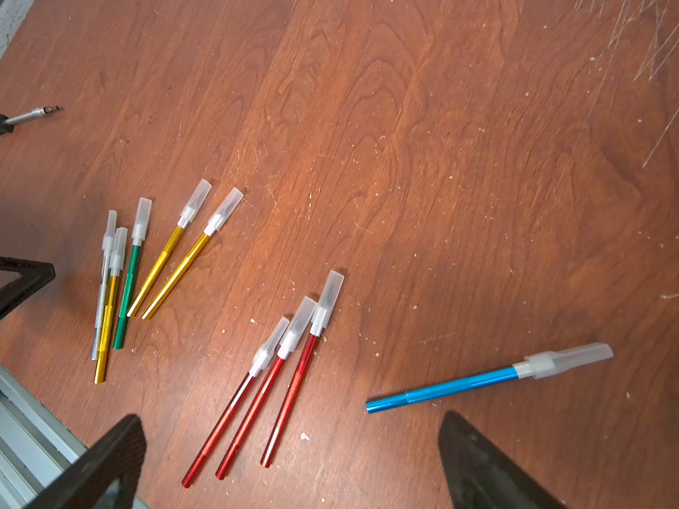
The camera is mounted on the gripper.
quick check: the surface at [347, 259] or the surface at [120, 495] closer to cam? surface at [120, 495]
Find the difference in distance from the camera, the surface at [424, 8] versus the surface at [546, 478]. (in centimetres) 9.9
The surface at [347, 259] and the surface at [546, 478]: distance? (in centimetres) 16.9
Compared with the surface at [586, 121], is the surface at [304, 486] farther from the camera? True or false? false
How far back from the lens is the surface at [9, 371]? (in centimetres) 27.4
